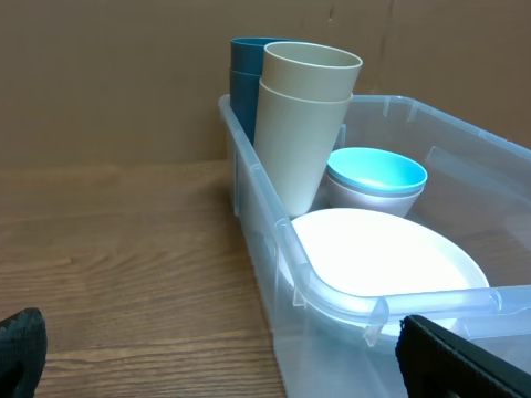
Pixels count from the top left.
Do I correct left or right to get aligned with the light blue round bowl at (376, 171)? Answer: Right.
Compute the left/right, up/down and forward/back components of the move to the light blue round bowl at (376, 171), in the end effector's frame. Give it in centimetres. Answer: Right by 19.2 centimetres, down by 9.6 centimetres and forward by 35.4 centimetres.
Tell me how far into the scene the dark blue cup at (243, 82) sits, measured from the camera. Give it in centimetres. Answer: 39.4 centimetres.
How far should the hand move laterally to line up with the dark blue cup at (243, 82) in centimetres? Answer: Right by 2.1 centimetres.
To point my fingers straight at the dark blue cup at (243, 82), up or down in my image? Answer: Up.
